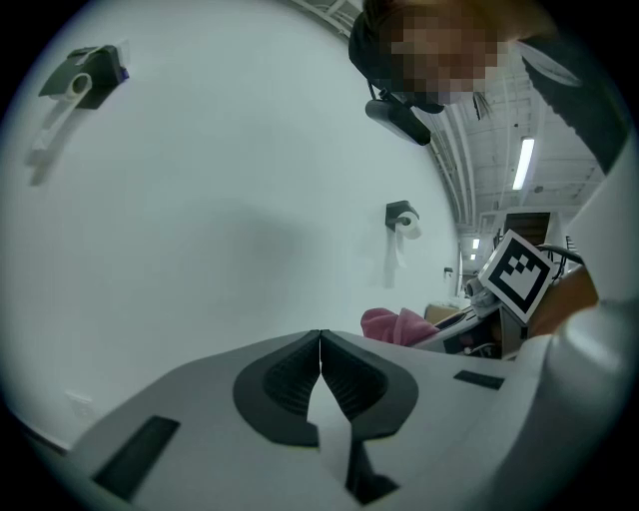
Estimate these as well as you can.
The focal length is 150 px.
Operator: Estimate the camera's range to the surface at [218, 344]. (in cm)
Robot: 23.8 cm
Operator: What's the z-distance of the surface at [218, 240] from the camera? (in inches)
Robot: 9.7 in
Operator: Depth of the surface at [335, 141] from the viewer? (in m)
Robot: 0.428 m
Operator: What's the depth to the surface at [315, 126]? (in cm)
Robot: 37.5 cm
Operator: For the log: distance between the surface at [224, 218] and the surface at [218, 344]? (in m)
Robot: 0.246 m
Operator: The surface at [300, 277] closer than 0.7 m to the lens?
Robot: yes
